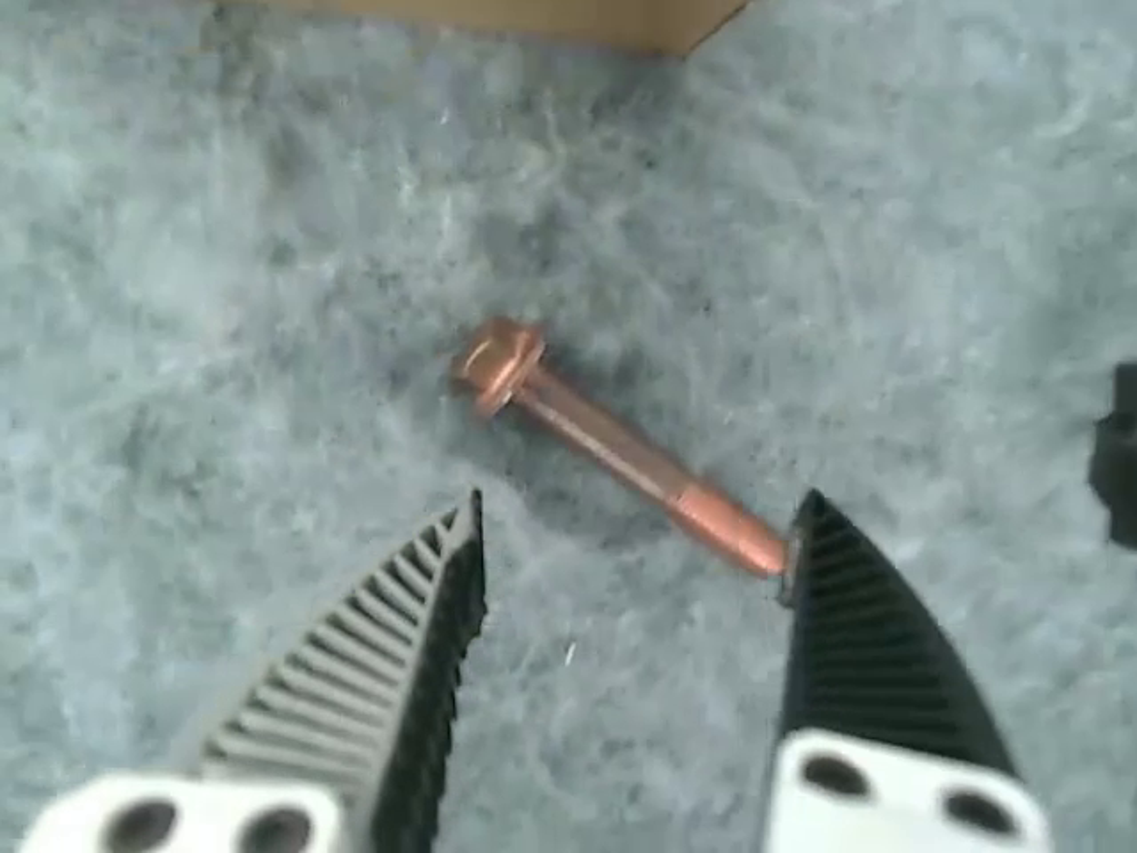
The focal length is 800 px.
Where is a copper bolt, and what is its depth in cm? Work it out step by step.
Position in the image: (603, 445)
Endpoints: (472, 338), (741, 567)
Span in the image = √((741 - 472)² + (567 - 338)²) = 353 px
Physical span ≈ 6.2 cm
Distance from the camera = focal length × physical span / span in the image = 800 × 6.2 / 353 = 14.1 cm
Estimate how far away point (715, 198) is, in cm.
13.5
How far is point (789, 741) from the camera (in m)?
0.079
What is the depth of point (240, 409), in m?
0.132
